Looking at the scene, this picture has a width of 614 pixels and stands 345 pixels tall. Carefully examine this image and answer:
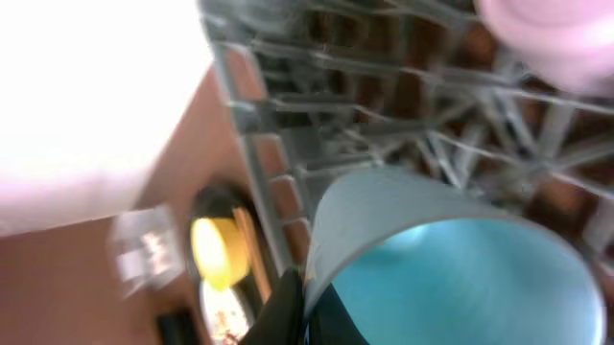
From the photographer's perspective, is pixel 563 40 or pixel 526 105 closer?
pixel 563 40

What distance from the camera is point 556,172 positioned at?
0.177 meters

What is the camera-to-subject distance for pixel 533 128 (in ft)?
0.599

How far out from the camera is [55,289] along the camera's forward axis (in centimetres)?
97.5

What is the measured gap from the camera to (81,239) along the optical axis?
3.488 feet

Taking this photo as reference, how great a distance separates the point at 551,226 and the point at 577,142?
51 millimetres

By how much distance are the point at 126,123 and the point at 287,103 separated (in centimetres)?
44.9

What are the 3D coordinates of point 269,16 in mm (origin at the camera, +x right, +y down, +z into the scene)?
(-34, -150, 300)

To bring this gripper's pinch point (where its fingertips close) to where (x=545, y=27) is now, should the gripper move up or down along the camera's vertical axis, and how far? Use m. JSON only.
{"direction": "up", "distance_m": 0.080}

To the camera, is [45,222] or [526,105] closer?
[526,105]

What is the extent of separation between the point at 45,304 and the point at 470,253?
1.252 meters

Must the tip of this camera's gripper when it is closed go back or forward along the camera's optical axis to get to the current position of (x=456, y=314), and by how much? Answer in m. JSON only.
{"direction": "forward", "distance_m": 0.027}

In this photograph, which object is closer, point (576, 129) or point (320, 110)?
point (576, 129)

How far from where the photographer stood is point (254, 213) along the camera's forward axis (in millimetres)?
453

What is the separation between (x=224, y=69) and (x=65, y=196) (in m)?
0.817

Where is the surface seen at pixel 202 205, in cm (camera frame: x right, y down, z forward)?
(-19.2, 6.5, 58.9)

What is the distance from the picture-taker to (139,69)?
466 mm

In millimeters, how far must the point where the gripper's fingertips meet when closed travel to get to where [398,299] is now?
59

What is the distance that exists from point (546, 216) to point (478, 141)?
5.9 cm

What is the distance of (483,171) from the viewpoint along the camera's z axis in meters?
0.207

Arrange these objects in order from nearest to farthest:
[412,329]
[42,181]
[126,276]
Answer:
[412,329]
[42,181]
[126,276]

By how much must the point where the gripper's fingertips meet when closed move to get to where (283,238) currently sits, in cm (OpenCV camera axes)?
(-1.7, 1.9, 15.7)

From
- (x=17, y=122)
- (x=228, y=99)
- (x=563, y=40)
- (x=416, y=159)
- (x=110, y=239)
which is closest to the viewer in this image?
(x=563, y=40)

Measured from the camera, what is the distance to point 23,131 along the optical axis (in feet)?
1.690

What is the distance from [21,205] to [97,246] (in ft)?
1.106

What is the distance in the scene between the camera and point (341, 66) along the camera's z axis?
281 millimetres

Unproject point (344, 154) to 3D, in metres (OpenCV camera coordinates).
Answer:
(0.038, -0.016, 0.291)
